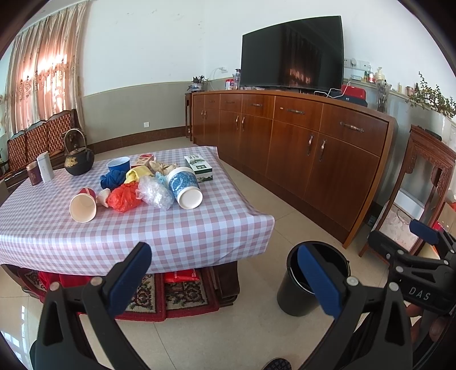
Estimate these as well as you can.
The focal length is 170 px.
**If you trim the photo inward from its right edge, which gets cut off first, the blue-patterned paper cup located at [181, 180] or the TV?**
the TV

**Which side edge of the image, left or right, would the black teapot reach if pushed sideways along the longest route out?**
right

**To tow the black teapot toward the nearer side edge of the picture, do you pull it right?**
no

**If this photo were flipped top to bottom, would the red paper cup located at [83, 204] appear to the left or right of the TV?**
left

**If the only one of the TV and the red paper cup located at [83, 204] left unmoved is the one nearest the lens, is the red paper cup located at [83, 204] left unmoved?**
yes

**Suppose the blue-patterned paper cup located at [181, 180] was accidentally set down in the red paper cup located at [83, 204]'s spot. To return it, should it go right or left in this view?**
right

